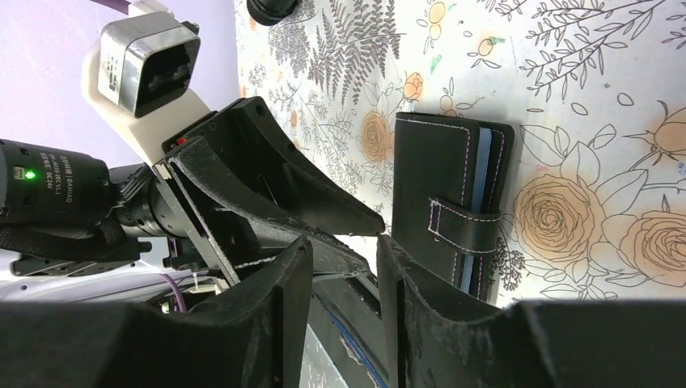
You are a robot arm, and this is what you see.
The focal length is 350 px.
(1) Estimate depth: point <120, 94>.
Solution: 175 mm
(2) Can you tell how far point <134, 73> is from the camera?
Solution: 165 mm
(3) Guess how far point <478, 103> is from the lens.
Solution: 180 mm
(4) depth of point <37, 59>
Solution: 571 mm
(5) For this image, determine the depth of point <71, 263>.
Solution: 266 mm
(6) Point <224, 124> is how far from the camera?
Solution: 211 mm
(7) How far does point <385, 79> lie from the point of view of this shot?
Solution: 247 mm
